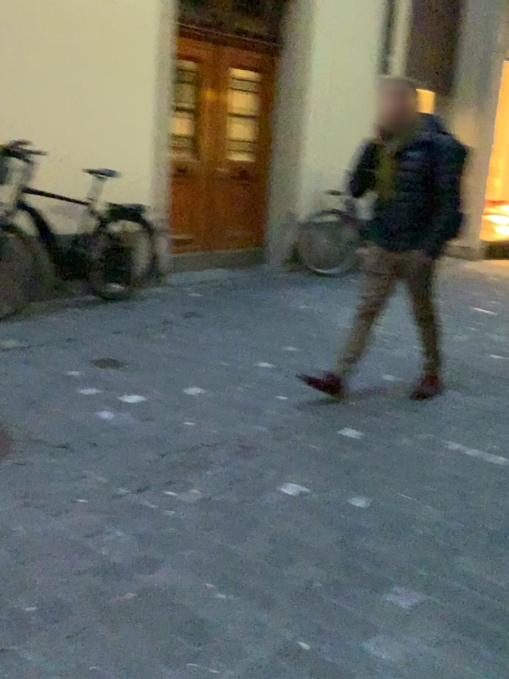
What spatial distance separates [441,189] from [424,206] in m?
0.14

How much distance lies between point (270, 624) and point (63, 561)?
2.29ft

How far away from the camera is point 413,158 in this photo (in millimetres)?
3699

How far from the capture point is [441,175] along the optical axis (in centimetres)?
379

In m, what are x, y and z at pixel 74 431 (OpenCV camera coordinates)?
(-0.81, 0.41, 3.35)

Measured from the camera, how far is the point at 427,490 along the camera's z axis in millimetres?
2920

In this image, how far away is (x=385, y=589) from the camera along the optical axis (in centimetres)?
224

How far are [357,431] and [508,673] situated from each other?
1.69 metres

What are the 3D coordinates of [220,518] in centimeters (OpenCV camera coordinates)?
(-12, 63, 263)

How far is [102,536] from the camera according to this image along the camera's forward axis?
2485mm

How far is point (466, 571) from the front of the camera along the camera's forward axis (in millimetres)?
2352

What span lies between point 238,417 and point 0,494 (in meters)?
1.25

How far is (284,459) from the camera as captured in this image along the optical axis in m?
3.17

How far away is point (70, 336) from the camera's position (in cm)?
476

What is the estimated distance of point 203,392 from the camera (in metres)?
3.95

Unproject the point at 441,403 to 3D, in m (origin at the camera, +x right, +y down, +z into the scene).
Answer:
(0.99, 0.34, 3.99)
